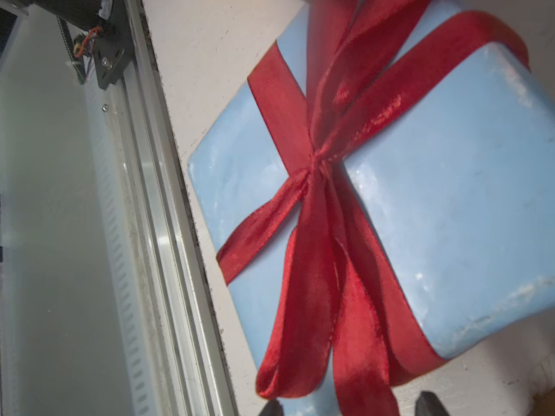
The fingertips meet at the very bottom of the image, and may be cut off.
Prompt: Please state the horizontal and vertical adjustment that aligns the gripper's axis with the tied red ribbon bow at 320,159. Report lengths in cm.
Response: 0.2 centimetres to the left; 6.0 centimetres up

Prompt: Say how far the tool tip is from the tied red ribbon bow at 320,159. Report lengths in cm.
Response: 7.7 centimetres

